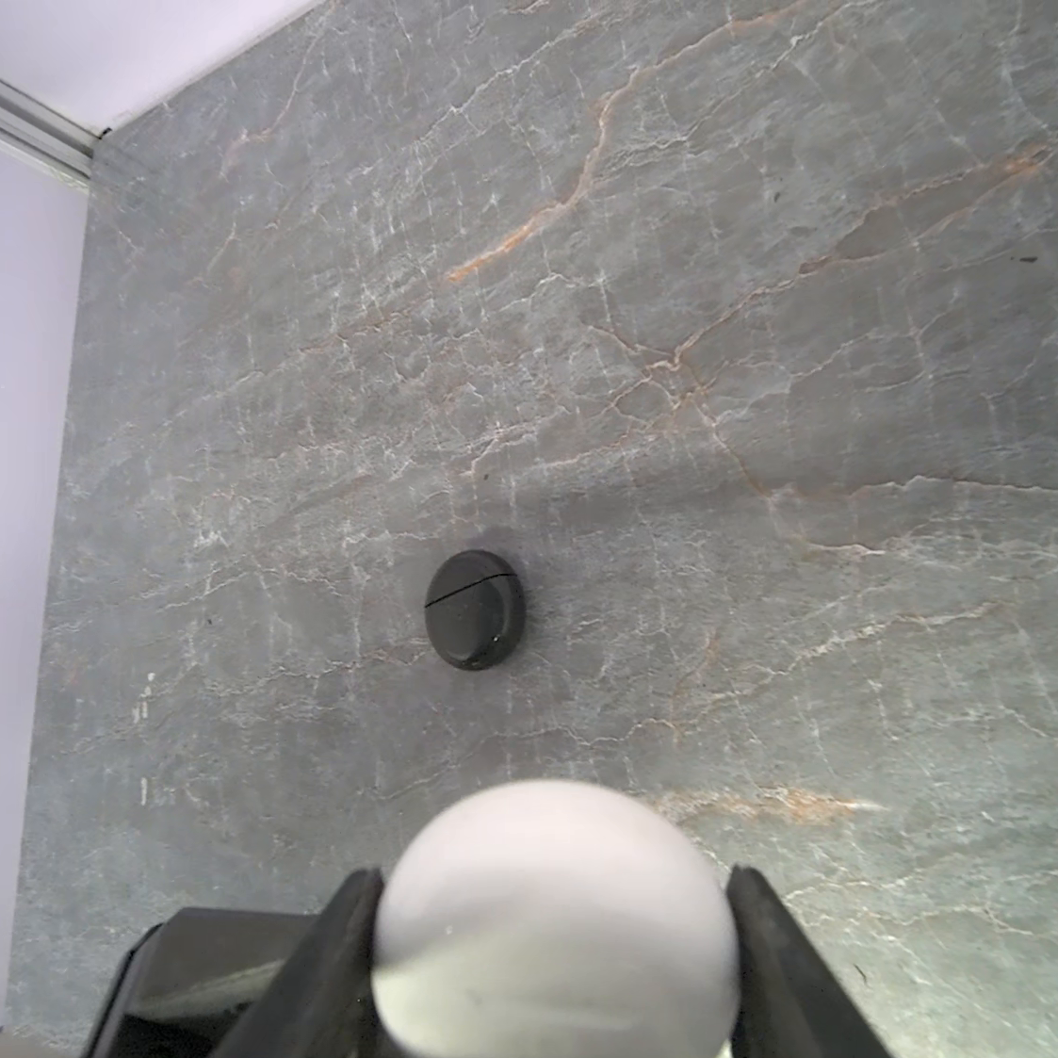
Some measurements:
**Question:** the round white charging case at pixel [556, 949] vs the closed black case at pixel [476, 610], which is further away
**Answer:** Of the round white charging case at pixel [556, 949] and the closed black case at pixel [476, 610], the one farther from the camera is the closed black case.

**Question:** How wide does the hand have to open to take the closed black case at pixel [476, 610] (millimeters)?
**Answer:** From the image, the width of the closed black case at pixel [476, 610] is estimated at 48 millimeters.

